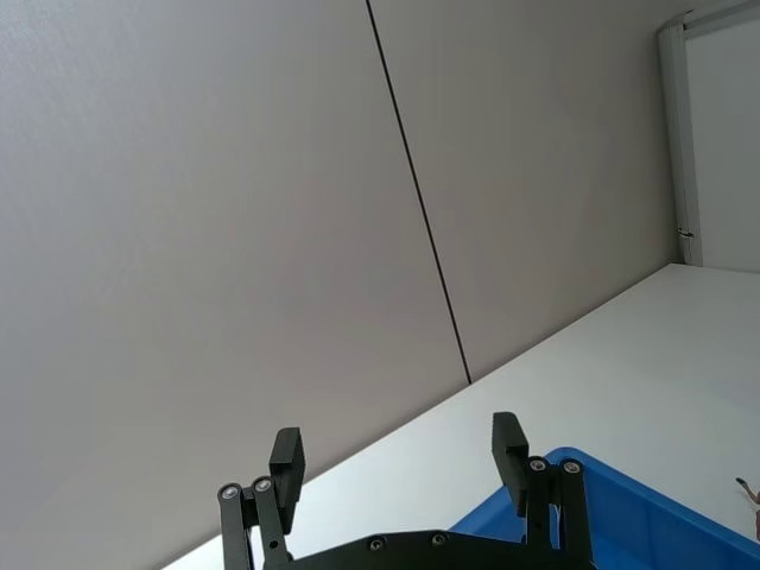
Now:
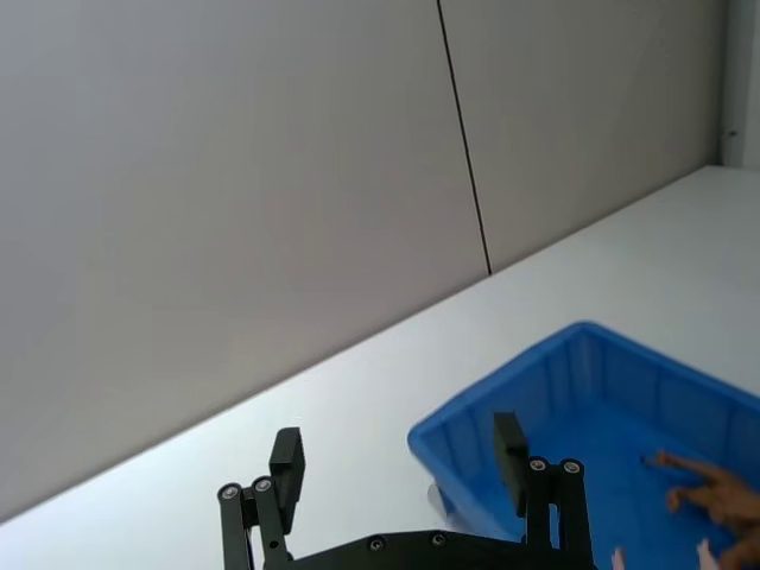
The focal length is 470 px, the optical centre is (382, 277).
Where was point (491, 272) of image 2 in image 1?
[470, 381]
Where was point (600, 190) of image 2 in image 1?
[571, 292]
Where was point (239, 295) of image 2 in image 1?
[207, 422]
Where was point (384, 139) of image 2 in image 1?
[355, 258]
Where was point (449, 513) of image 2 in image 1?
out of view
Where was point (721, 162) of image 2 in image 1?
[683, 260]
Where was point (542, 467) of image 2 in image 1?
on the gripper
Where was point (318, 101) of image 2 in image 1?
[289, 226]
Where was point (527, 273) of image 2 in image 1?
[506, 382]
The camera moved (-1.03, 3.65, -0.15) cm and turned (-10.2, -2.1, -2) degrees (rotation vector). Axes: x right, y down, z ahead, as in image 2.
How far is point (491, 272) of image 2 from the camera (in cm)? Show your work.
Match in image 1: (470, 381)
Lens distortion: small
Corrected for the turn = (470, 381) rotated by (10.2, 2.1, 2) degrees = (484, 299)
Parallax in y = 299 − 272 = 27 px
Pixels from centre = 299 − 277 = 22 px
Depth = (focal length × move down − pixels from centre × move ahead) / parallax = (470 × 3.65 − 22 × (-0.15)) / 27 = (1715.5 − (-3.3)) / 27 = 1718.8 / 27 = 63.7 cm
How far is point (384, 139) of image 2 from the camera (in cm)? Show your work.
Match in image 1: (355, 258)
Lens distortion: small
Corrected for the turn = (355, 258) rotated by (10.2, 2.1, 2) degrees = (374, 172)
Parallax in y = 172 − 139 = 33 px
Pixels from centre = 172 − 277 = -105 px
Depth = (focal length × move down − pixels from centre × move ahead) / parallax = (470 × 3.65 − (-105) × (-0.15)) / 33 = (1715.5 − 15.75) / 33 = 1699.75 / 33 = 51.5 cm
